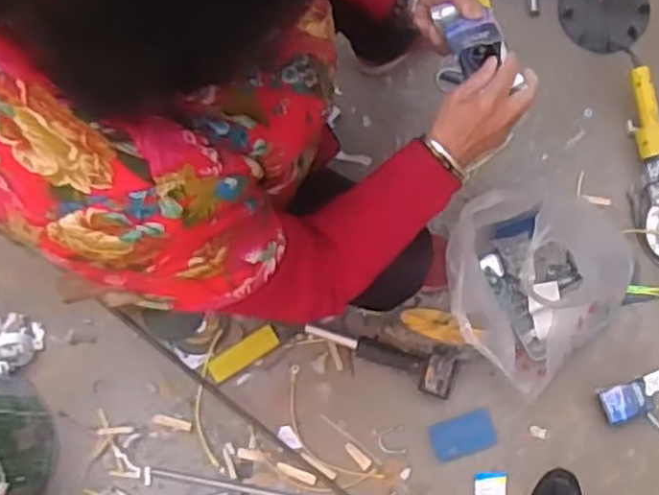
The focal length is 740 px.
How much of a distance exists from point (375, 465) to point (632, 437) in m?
0.441

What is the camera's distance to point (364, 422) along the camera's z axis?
124.2 centimetres

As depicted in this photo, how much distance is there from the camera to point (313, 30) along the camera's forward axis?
0.714 m

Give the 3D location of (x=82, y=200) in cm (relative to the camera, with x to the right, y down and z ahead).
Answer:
(-17.1, -2.9, 60.8)

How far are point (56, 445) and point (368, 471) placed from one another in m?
0.515

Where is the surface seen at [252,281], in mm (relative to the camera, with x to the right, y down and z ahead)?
(-64, 35, 724)

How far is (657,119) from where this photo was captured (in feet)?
3.957

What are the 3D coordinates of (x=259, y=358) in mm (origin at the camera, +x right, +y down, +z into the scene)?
(-107, 191, 1288)

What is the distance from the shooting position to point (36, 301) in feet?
4.466

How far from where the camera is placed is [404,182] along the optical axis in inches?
31.49

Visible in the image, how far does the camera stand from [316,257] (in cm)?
77.0

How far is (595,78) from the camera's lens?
130.5 centimetres

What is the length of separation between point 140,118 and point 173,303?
21.2 cm

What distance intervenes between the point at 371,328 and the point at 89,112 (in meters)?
0.756

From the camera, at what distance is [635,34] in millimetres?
1301

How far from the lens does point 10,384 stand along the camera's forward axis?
133.1 centimetres

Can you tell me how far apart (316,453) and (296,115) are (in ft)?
2.367

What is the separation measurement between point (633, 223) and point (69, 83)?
976 millimetres
